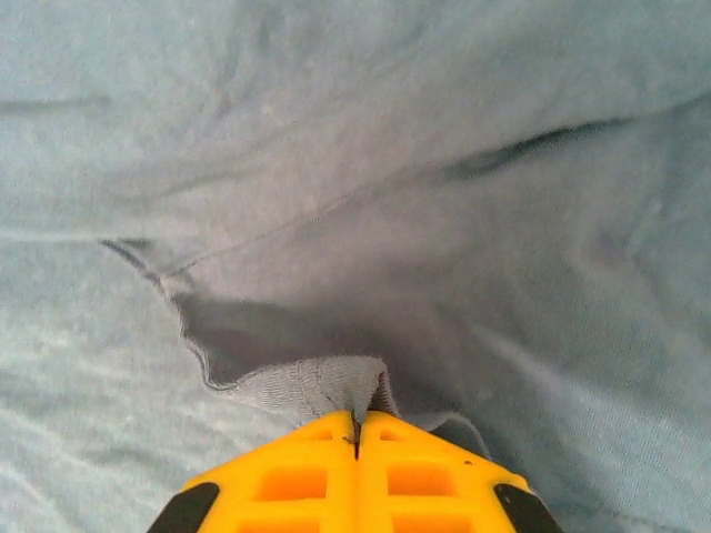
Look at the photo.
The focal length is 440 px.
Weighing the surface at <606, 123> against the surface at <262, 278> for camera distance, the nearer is the surface at <606, 123>.
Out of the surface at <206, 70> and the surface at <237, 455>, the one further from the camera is the surface at <237, 455>.
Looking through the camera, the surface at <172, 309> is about 5.6 in away.
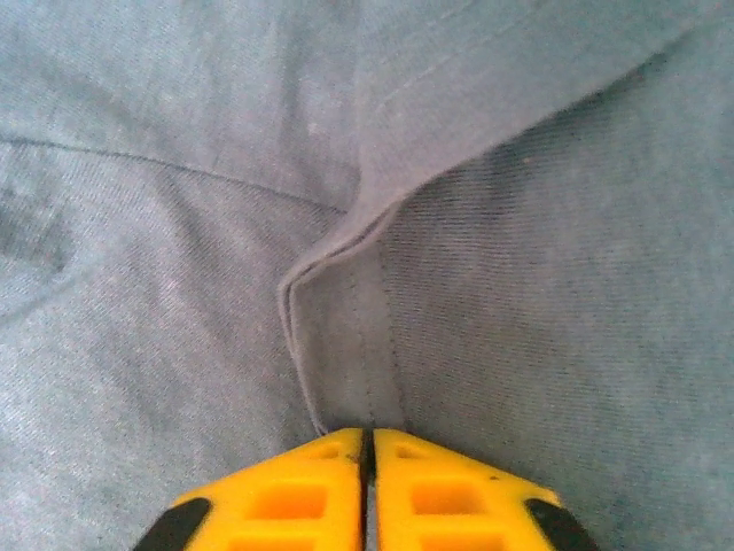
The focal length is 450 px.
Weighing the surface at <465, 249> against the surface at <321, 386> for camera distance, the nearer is the surface at <465, 249>.
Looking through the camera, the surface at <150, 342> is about 3.7 in away.
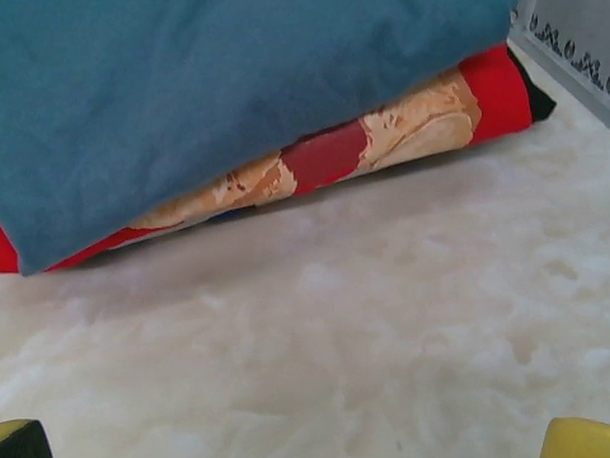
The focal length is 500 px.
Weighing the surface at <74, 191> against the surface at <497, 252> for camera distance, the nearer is the surface at <74, 191>.
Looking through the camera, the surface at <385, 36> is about 7.1 in away.
